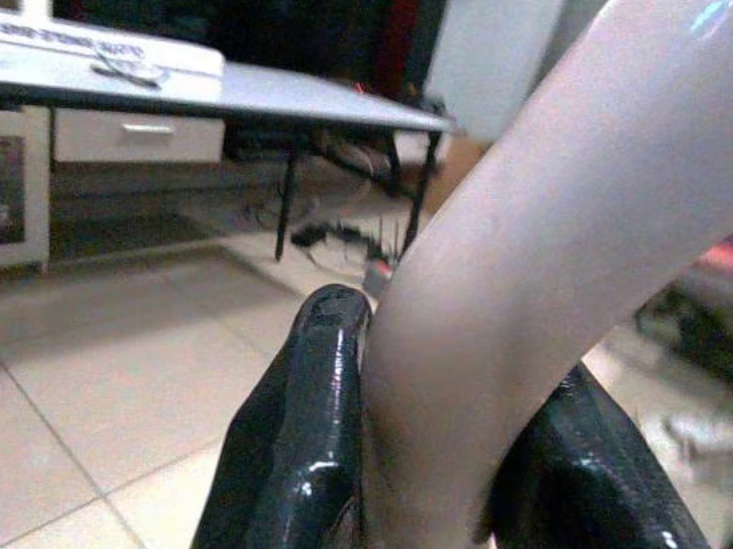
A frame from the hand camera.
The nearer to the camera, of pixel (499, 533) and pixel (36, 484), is pixel (499, 533).
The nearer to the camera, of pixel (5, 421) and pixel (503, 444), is pixel (503, 444).
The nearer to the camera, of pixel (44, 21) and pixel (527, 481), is pixel (527, 481).
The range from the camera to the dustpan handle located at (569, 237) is 5.7 centimeters.
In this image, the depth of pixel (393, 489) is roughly 6.9 centimeters.
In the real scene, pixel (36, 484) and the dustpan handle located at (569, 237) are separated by 98.8 centimeters, point to point.
